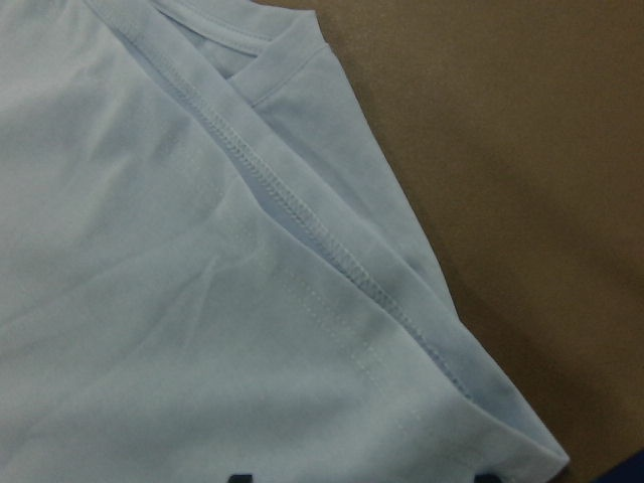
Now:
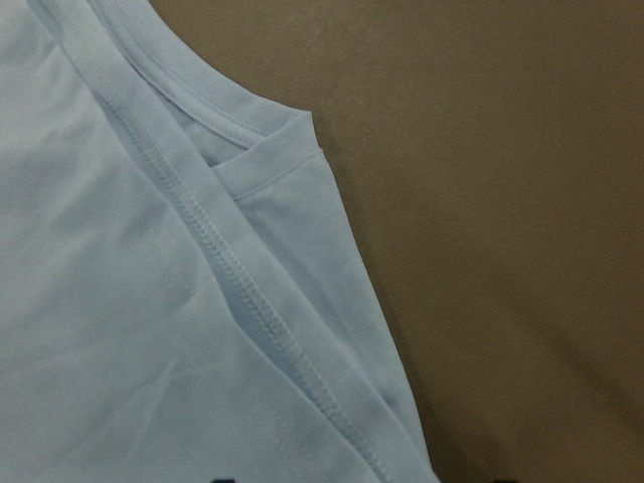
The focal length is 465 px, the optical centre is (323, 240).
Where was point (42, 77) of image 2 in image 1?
[64, 24]
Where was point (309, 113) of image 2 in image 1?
[312, 11]
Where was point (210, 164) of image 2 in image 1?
[226, 76]
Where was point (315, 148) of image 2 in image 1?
[321, 43]
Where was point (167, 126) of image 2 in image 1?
[181, 46]
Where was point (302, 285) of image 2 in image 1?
[323, 174]
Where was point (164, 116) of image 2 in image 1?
[177, 37]
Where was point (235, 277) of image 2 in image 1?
[260, 174]
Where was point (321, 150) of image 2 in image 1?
[327, 44]
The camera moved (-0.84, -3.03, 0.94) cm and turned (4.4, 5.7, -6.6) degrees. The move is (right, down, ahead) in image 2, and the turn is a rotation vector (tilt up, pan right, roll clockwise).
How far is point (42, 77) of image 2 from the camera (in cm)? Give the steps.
Match in image 1: (64, 24)
Lens distortion: small
Corrected for the turn = (64, 24) rotated by (-4.4, -5.7, 6.6) degrees = (36, 23)
Parallax in y = 23 - 77 = -54 px
Pixels from centre = 23 - 240 = -217 px
Depth = (focal length * move down - pixels from centre * move ahead) / parallax = (465 * (-3.03) - (-217) * 0.94) / (-54) = (-1408.95 - (-203.98)) / (-54) = -1204.97 / (-54) = 22.3 cm
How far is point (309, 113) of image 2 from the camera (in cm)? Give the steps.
Match in image 1: (312, 11)
Lens distortion: small
Corrected for the turn = (312, 11) rotated by (-4.4, -5.7, 6.6) degrees = (290, 51)
Parallax in y = 51 - 113 = -62 px
Pixels from centre = 51 - 240 = -189 px
Depth = (focal length * move down - pixels from centre * move ahead) / parallax = (465 * (-3.03) - (-189) * 0.94) / (-62) = (-1408.95 - (-177.66)) / (-62) = -1231.29 / (-62) = 19.9 cm
